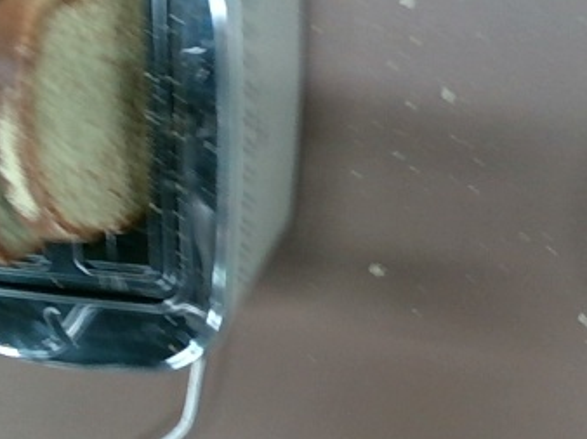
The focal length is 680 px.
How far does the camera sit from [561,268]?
0.45 m

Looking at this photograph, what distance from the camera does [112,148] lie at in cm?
29.1

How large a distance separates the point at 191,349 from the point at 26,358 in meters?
0.09

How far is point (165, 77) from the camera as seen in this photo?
27.5 cm

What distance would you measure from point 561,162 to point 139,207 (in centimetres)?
27.6

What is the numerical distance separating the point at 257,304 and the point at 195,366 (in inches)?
2.99

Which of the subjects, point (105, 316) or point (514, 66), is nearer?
point (105, 316)

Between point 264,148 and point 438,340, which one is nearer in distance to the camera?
point 264,148

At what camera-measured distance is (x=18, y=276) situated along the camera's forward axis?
1.053 ft

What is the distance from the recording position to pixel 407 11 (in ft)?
1.38

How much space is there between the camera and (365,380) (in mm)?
510

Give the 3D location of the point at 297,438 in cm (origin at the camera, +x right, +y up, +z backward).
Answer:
(0.4, -17.6, -53.8)

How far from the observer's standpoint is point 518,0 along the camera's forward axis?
1.329 ft

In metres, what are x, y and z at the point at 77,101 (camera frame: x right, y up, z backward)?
(-0.084, 0.046, -0.269)

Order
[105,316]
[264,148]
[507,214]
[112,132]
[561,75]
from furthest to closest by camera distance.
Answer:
[507,214] > [561,75] > [264,148] > [105,316] > [112,132]

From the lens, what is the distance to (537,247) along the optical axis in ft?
1.48

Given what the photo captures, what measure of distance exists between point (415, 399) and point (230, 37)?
1.101 ft

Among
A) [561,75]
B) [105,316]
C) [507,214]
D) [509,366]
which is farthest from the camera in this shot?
[509,366]

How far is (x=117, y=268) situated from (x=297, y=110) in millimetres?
170

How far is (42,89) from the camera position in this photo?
0.25m

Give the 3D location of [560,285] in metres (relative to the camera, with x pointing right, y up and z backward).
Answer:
(0.186, -0.046, -0.458)

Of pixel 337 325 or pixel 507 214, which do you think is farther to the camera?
pixel 337 325

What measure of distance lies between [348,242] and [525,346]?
0.15 meters
